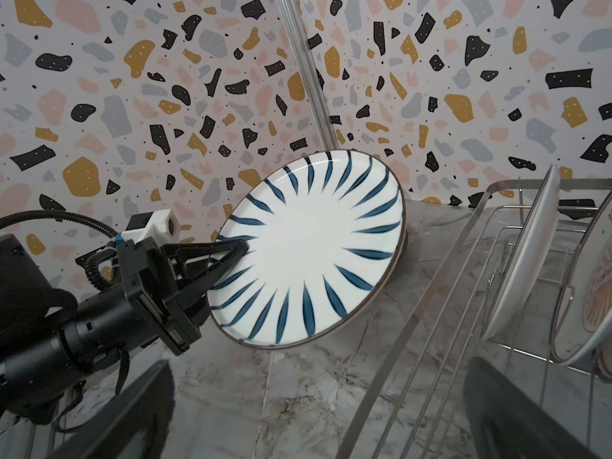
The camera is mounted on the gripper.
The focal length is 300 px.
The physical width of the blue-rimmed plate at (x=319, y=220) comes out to 0.20 m.
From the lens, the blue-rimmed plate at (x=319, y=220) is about 0.28 m away.
